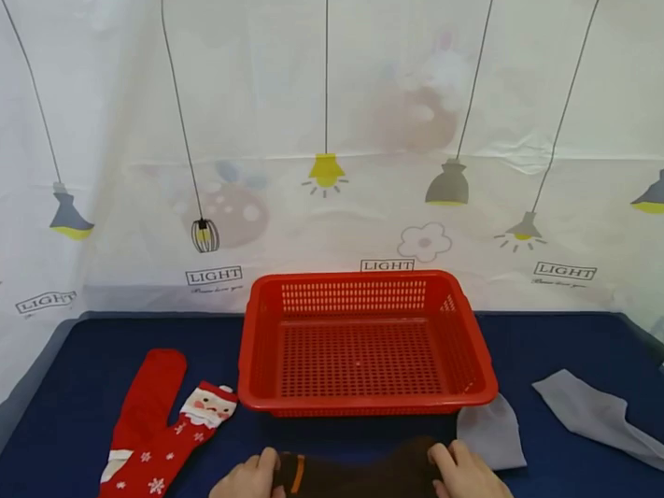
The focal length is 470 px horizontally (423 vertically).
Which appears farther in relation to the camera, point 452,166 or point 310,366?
point 310,366

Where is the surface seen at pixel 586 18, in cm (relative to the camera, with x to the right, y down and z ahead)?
(29.2, -29.5, 53.6)

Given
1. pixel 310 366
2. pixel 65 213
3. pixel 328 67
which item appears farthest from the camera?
pixel 310 366

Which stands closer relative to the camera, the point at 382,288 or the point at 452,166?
the point at 452,166

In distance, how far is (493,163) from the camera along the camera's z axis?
26.33 inches

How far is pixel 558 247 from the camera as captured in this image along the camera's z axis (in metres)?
0.772

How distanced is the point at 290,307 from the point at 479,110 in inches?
18.48

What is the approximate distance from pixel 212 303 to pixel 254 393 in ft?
0.784

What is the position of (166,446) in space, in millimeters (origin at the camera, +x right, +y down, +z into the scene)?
(-231, 303, 661)

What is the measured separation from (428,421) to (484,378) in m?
0.116

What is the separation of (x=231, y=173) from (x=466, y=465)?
502 mm

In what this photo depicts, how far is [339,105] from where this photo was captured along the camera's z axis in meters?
0.605

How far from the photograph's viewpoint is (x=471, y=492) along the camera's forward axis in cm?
52.4

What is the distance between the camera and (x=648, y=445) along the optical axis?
647mm

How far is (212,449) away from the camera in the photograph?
67.0 centimetres

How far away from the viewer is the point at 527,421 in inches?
27.99

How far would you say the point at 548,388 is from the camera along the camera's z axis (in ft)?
2.439

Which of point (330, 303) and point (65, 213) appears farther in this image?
point (330, 303)

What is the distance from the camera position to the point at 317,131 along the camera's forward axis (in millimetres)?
626

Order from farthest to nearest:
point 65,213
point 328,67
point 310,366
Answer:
point 310,366
point 65,213
point 328,67

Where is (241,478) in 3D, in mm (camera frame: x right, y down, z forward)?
(-101, 281, 536)

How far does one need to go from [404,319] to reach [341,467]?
30.5 cm

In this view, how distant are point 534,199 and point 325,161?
31.7 cm
